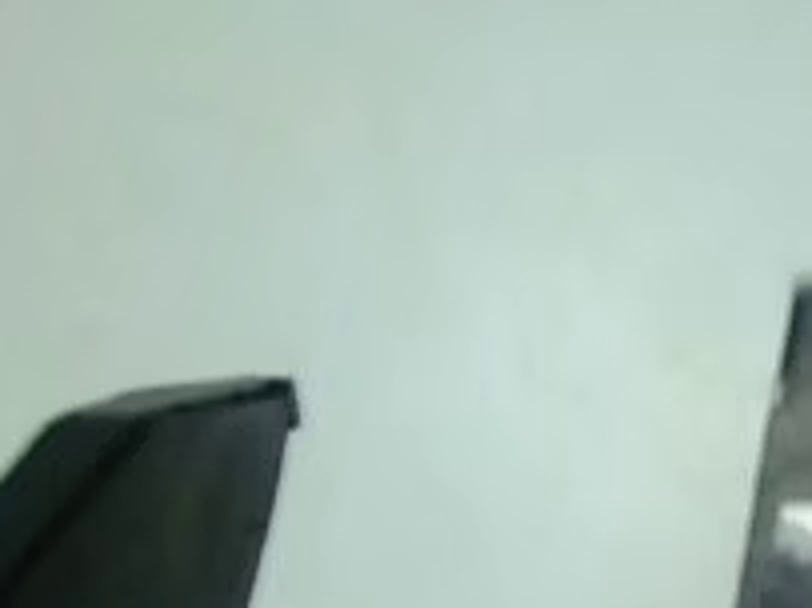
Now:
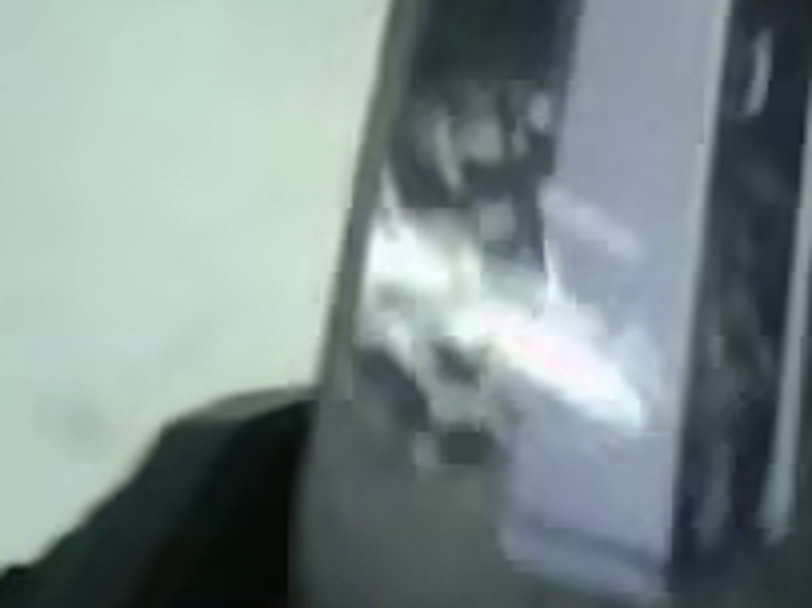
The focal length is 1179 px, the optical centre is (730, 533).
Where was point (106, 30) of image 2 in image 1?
[549, 560]
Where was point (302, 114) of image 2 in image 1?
out of view
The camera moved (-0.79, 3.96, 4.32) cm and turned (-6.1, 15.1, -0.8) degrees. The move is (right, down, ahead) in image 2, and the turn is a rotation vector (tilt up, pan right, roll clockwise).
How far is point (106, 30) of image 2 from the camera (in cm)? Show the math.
Same point in image 1: (549, 560)
Lens distortion: small
With the camera's turn undone = (549, 560) rotated by (6.1, -15.1, 0.8) degrees = (208, 426)
Disparity in y = 426 - 30 = 396 px
Pixels from centre = 426 - 533 = -107 px
Depth = (focal length * move down - pixels from centre * move ahead) / disparity = (1179 * 3.96 - (-107) * 4.32) / 396 = (4668.84 - (-462.24)) / 396 = 5131.08 / 396 = 13.0 cm
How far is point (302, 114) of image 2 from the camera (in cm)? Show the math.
Same point in image 1: out of view, so can't triangulate
Estimated depth: about 12.6 cm
